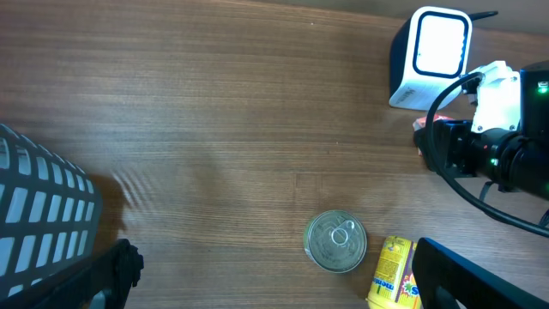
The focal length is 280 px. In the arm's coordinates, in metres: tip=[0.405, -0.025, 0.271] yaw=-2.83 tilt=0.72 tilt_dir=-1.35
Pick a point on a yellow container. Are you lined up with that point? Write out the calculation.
Yellow container: at (393, 294)
Where the gripper would land if it went straight down: (255, 235)
Offset right in the image: about 0.159 m
Offset up in the image: about -0.064 m
Image right, in the arm's axes = (cos(yaw), sin(yaw)) = (cos(-2.83), sin(-2.83)) = (-0.952, -0.307)
Image up, in the arm's axes = (-sin(yaw), cos(yaw)) = (0.307, -0.952)
Move = offset right * image right + offset up * image up = 0.159 * (-0.952, -0.307) + (-0.064) * (0.307, -0.952) = (-0.171, 0.012) m
Goal = tip + move = (0.405, -0.025) + (-0.171, 0.012) = (0.234, -0.013) m
Distance to move = sqrt((-0.171)^2 + 0.012^2) = 0.171 m
Lined up (within 0.02 m)? 0.171 >= 0.02, so no
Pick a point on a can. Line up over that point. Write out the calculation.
Can: at (334, 236)
Where the gripper would land if it went straight down: (255, 235)
Offset right in the image: about 0.099 m
Offset up in the image: about 0.001 m
Image right, in the arm's axes = (cos(yaw), sin(yaw)) = (cos(-2.83), sin(-2.83)) = (-0.952, -0.307)
Image up, in the arm's axes = (-sin(yaw), cos(yaw)) = (0.307, -0.952)
Move = offset right * image right + offset up * image up = 0.099 * (-0.952, -0.307) + 0.001 * (0.307, -0.952) = (-0.094, -0.031) m
Goal = tip + move = (0.405, -0.025) + (-0.094, -0.031) = (0.311, -0.056) m
Distance to move = sqrt((-0.094)^2 + (-0.031)^2) = 0.099 m
Lined up to begin with (within 0.02 m)? 0.099 >= 0.02, so no
